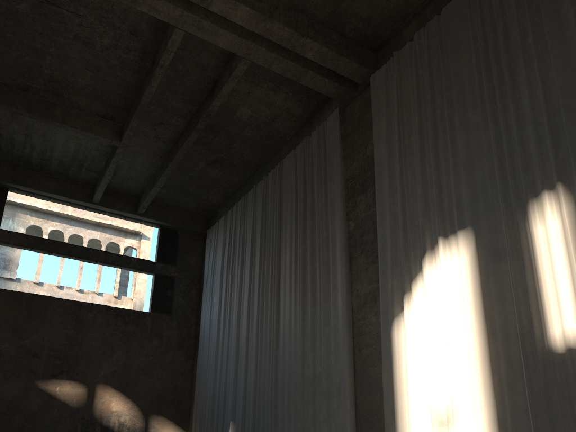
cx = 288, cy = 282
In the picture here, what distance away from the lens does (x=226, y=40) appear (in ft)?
31.5

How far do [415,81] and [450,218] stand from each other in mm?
2939

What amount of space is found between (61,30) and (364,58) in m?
6.27

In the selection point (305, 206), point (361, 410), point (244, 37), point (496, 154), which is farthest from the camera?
point (305, 206)

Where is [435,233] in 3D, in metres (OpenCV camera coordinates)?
(2.34, -0.78, 7.88)

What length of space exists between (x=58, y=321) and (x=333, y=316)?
9.13 m

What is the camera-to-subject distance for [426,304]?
7.63 meters

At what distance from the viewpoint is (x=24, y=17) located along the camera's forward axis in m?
9.85

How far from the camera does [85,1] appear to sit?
947 cm

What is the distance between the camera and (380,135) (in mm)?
9601

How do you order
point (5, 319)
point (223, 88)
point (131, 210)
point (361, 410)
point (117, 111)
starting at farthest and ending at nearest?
1. point (131, 210)
2. point (5, 319)
3. point (117, 111)
4. point (223, 88)
5. point (361, 410)

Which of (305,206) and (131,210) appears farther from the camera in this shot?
(131,210)

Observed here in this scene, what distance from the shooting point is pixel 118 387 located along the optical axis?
15.0 m

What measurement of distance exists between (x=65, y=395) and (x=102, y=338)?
1.91m

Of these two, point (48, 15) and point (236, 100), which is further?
point (236, 100)

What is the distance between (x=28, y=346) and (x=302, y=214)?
8.79 meters

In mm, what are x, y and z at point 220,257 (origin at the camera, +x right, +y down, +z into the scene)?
(-2165, -815, 15792)

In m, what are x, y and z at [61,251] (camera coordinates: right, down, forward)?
(-7.00, -0.98, 15.24)

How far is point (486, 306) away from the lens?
22.1 feet

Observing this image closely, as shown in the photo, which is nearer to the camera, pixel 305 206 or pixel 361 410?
pixel 361 410

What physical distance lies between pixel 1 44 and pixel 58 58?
112 centimetres

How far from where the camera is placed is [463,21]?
26.9 feet

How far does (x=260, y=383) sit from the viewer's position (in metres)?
11.9
